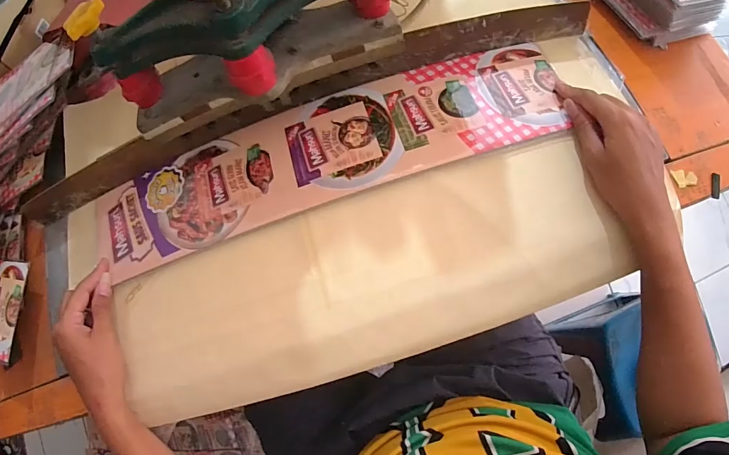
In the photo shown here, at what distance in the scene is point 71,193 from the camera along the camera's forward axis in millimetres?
443

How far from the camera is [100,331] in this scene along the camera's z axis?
1.216 ft

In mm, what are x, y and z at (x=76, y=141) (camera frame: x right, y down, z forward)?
(-401, -129, 502)

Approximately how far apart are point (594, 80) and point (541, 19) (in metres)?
0.091

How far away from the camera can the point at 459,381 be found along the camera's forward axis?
1.517 ft

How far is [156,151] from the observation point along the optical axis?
0.430 metres

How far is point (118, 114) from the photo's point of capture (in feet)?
1.658

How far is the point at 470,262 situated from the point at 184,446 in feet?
3.034

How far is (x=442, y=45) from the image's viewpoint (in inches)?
17.01

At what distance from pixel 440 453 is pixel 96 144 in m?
0.563

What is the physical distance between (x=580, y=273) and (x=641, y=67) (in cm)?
28.5

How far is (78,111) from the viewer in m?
0.502

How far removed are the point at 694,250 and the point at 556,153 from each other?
1145 millimetres

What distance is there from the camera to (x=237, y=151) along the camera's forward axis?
447mm

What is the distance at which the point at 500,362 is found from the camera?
472 millimetres

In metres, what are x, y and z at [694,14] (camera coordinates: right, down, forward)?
(0.385, -0.272, 0.363)

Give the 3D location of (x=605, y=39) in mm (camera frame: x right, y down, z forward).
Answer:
(293, -245, 446)
